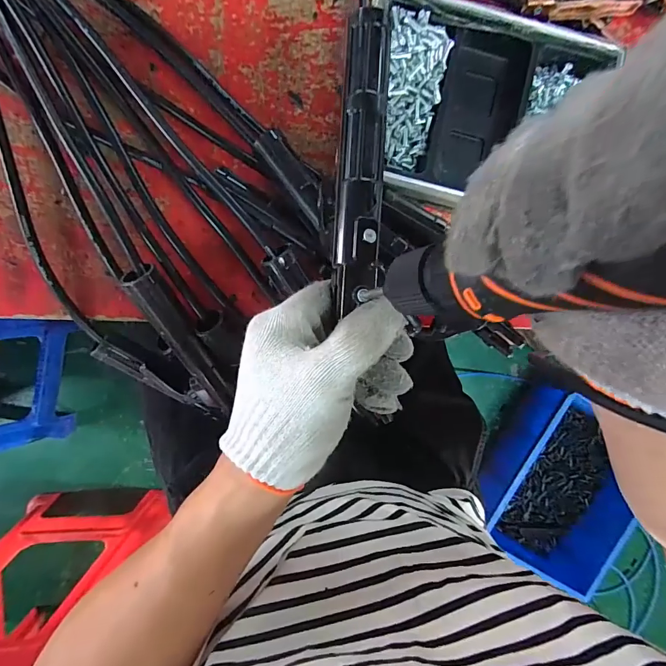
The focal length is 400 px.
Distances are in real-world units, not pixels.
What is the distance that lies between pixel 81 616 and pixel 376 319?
26.9cm

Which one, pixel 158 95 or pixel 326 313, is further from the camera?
pixel 158 95

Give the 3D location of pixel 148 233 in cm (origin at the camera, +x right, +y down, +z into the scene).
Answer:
(-14.8, -7.9, 31.6)

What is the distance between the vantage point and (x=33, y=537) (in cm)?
90.9

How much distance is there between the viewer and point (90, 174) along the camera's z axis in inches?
11.88

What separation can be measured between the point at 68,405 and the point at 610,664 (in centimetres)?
117.7

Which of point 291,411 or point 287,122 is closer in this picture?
point 291,411

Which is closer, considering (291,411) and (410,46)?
(291,411)

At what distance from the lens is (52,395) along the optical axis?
3.134ft

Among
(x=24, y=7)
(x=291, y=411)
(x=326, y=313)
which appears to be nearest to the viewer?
(x=291, y=411)

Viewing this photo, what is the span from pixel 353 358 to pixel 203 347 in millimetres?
181

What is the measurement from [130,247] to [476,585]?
35.5cm

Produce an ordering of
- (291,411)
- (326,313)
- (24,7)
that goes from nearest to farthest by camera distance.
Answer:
(291,411) → (326,313) → (24,7)

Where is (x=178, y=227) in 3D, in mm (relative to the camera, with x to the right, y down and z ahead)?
(-139, -94, 358)

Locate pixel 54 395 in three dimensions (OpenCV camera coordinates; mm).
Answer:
(-692, 155, 961)

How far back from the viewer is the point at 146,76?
1.122 ft

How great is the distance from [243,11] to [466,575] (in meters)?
0.489

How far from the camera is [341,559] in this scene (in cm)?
30.5

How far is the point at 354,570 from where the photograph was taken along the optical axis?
297 mm

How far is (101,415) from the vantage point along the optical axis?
1.087 meters

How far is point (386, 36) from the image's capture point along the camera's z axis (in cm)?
25.4

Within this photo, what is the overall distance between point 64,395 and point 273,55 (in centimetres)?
100.5

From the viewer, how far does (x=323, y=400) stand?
210 millimetres
